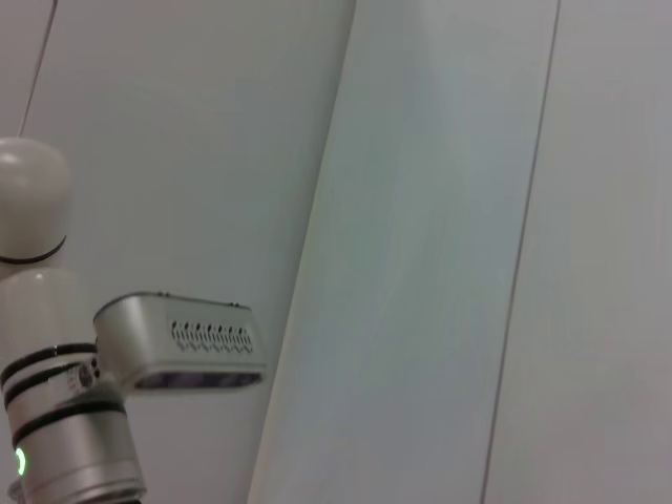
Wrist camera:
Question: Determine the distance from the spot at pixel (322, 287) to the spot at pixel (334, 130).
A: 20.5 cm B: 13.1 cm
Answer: A: 20.5 cm

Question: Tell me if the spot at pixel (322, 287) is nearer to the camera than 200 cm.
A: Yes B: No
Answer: A: Yes

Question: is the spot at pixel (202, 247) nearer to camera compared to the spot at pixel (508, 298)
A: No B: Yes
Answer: A: No

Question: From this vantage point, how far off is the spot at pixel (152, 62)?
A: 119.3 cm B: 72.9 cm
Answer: B: 72.9 cm

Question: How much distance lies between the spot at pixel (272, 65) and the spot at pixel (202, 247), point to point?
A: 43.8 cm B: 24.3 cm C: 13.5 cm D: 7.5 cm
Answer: B: 24.3 cm

